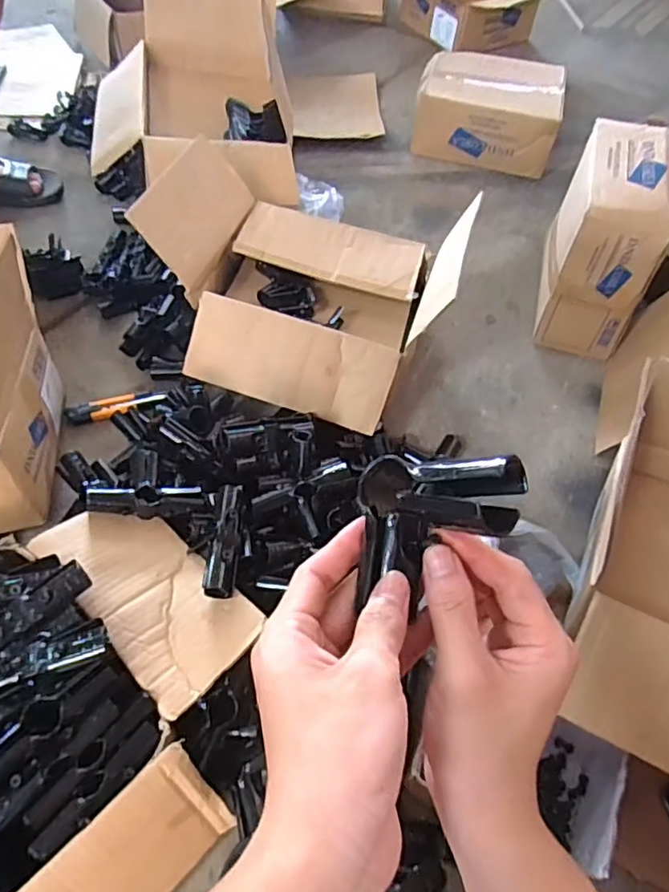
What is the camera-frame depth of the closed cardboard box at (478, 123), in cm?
149.6
